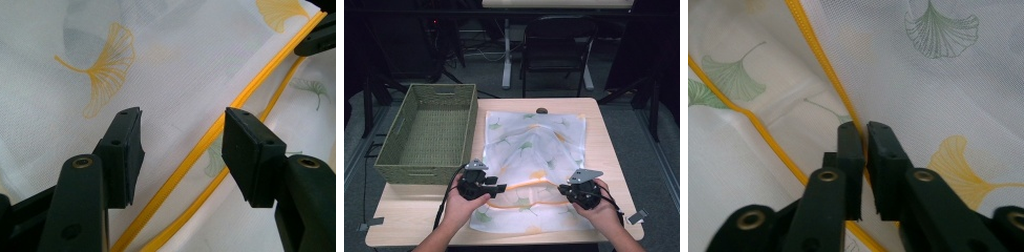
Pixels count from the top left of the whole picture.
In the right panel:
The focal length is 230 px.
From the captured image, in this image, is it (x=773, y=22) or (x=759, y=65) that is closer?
(x=759, y=65)

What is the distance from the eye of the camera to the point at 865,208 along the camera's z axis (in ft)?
0.432

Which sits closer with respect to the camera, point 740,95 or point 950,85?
point 740,95

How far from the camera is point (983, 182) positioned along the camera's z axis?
0.160m

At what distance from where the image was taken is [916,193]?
6.4cm

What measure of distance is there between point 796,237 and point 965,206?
0.137ft

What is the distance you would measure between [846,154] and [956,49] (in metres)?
0.182

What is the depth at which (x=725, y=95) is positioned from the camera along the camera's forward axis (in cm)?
17.1

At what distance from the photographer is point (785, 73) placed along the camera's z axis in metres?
0.184

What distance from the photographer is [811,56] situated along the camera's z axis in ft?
0.633

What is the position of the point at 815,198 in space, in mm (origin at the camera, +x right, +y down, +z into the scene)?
(-11, 19, 60)

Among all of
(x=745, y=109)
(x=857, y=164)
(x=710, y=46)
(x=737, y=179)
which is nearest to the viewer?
(x=857, y=164)

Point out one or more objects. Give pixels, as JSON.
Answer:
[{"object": "mesh bag", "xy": [988, 95]}]

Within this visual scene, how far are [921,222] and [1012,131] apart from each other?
16.2cm

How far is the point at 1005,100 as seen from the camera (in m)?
0.195

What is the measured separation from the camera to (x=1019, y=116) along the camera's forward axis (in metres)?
0.188

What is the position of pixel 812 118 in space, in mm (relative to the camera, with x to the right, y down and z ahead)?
(-32, -6, 167)
